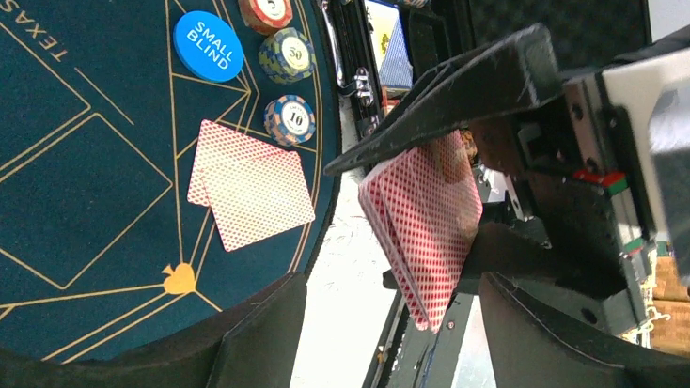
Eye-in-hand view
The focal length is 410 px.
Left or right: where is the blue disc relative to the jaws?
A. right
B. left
B.
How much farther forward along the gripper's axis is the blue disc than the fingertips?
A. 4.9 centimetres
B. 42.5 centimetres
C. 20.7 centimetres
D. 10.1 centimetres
C.
